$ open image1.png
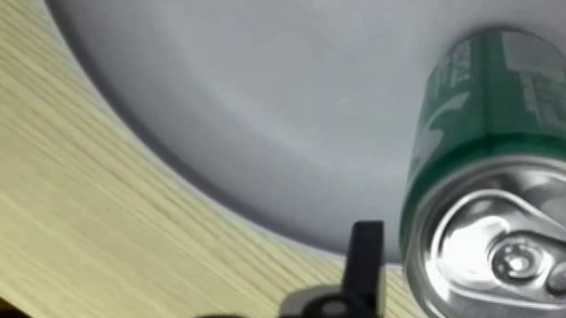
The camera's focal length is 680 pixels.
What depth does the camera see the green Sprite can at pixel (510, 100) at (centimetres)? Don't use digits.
Sixteen centimetres

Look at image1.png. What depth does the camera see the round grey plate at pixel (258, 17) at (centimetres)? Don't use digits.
Twenty-five centimetres

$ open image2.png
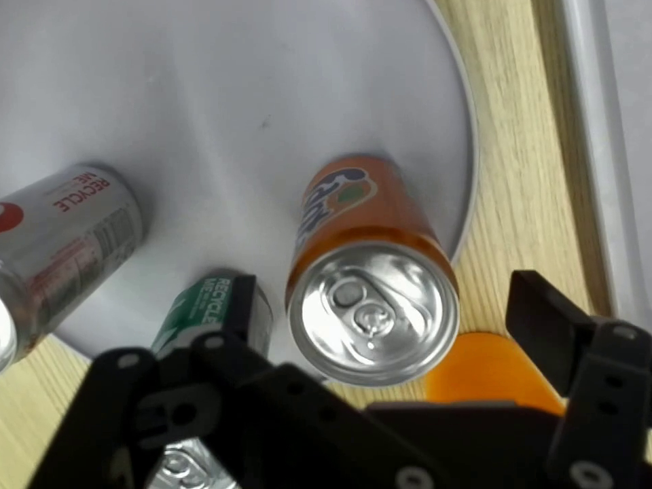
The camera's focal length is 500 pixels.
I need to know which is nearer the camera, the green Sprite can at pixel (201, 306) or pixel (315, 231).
Pixel (315, 231)

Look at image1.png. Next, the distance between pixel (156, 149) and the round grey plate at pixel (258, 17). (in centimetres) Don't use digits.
Seven centimetres

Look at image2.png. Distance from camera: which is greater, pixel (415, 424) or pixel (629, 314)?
Pixel (629, 314)

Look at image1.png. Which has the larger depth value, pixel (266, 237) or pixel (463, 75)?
Pixel (266, 237)

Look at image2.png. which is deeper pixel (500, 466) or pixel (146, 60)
Pixel (146, 60)

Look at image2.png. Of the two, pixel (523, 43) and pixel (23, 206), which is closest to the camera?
Pixel (23, 206)

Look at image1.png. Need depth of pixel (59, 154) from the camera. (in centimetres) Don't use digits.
Thirty-one centimetres

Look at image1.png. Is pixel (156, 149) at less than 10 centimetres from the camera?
No

